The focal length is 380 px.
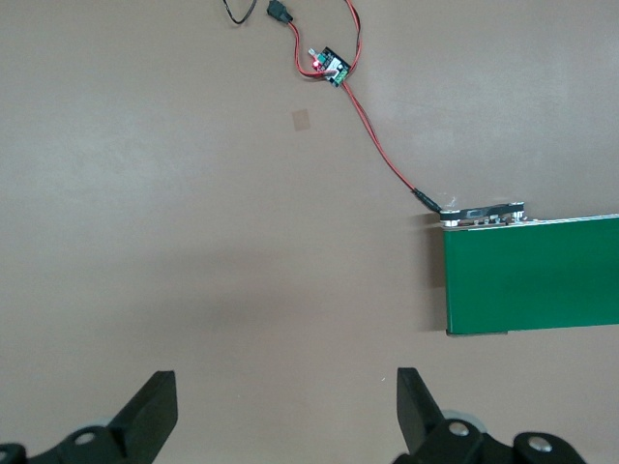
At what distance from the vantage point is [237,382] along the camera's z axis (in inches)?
25.16

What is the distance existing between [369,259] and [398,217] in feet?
0.262

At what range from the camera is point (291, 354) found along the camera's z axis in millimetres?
624

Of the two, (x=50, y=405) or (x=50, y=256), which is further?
(x=50, y=405)

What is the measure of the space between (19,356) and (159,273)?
0.311 m

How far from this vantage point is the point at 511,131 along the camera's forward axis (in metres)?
0.544

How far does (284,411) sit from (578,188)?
0.584 metres

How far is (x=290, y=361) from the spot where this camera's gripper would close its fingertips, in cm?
48.5

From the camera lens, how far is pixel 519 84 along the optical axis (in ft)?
1.749

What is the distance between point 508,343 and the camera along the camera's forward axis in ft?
1.948

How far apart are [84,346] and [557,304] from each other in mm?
754

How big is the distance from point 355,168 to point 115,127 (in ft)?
1.255

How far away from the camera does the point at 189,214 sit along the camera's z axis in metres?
0.600

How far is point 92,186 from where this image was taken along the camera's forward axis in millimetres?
605

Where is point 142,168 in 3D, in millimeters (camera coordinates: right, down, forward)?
(-271, -108, 594)

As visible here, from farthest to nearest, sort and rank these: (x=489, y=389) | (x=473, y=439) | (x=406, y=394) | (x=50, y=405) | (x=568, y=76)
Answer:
(x=50, y=405) > (x=489, y=389) > (x=568, y=76) > (x=406, y=394) > (x=473, y=439)

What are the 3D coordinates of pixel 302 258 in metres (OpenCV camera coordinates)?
(-0.016, 0.036, 0.598)

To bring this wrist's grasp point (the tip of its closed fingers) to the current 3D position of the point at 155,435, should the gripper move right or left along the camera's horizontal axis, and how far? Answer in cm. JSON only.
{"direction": "left", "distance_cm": 4.5}

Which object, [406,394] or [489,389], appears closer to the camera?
[406,394]

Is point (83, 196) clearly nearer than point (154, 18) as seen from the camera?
No

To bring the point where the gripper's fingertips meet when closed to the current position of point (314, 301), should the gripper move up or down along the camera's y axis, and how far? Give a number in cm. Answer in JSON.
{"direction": "down", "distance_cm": 4.3}

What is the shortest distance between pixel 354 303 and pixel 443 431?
1.649 ft

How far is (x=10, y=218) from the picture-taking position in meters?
0.623

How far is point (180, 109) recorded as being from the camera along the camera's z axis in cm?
57.5

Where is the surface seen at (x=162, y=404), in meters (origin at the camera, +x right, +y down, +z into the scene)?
(-0.055, 0.062, 0.137)

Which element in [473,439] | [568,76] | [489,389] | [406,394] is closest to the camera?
[473,439]

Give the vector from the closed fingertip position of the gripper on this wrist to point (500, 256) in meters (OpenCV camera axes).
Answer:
(0.266, -0.034, 0.343)
